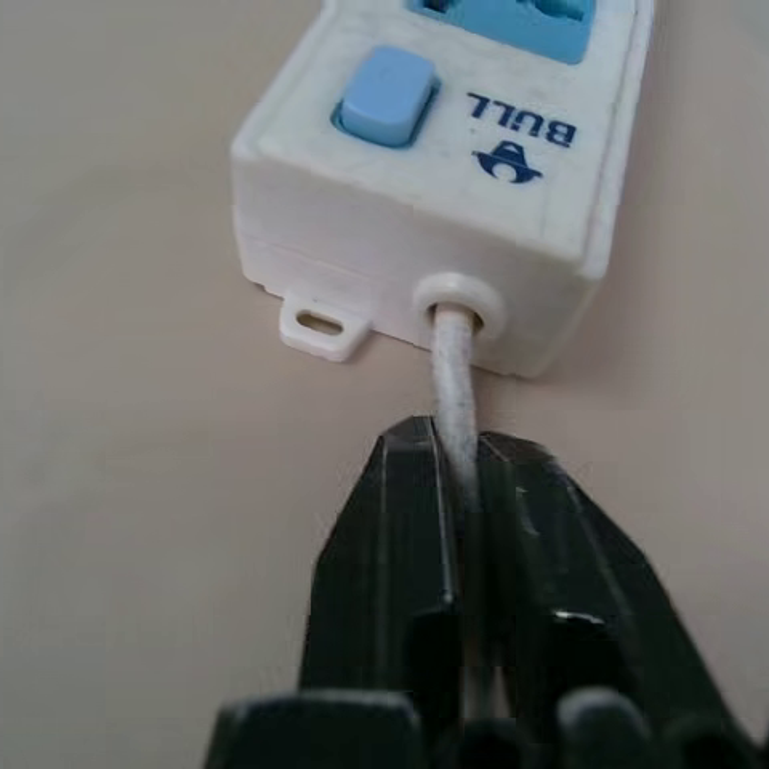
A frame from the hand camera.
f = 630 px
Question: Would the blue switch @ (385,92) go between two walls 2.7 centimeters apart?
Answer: Yes.

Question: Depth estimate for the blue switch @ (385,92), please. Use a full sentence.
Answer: Judging by eye, the blue switch @ (385,92) is 10.2 centimeters from the camera.

